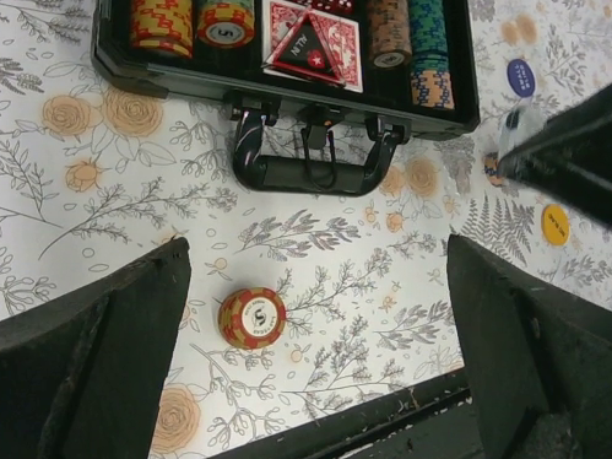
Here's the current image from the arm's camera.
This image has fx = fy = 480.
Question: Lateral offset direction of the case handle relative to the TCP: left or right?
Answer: left

